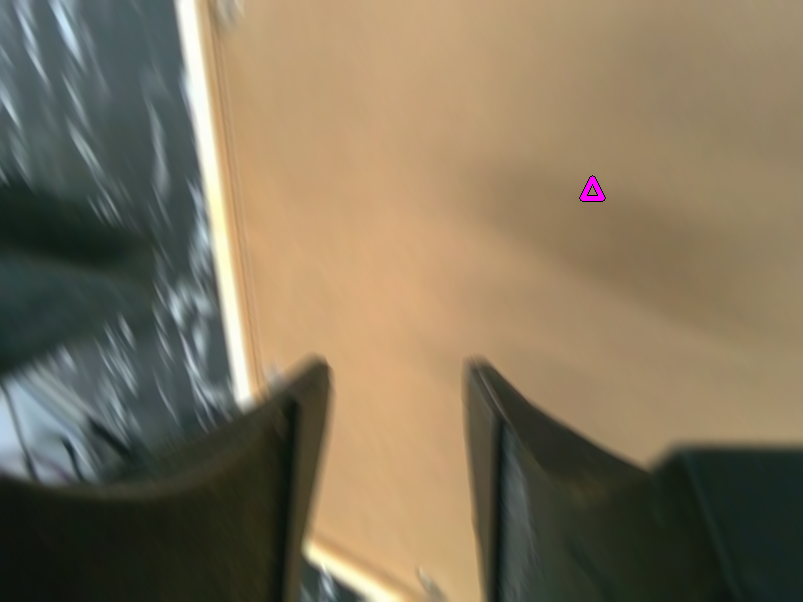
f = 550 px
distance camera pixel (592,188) 17.8 centimetres
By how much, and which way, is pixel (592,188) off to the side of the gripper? 6.4 centimetres to the right
